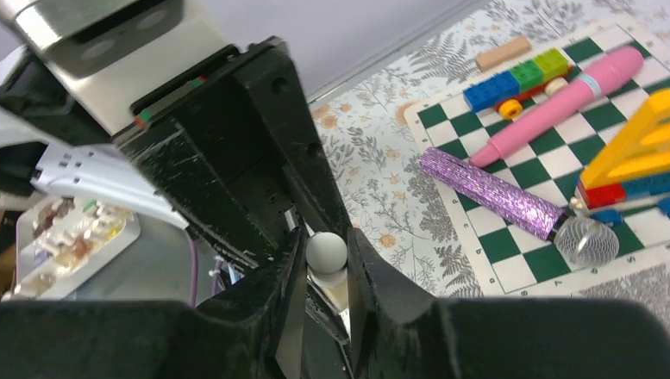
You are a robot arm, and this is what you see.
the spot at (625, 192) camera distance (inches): 15.1
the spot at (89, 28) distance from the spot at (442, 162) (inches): 17.6
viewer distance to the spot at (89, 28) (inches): 3.6
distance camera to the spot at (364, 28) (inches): 27.6
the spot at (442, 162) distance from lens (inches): 19.3
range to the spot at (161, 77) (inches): 5.5
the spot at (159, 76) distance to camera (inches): 5.4
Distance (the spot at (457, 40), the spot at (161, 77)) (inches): 23.4
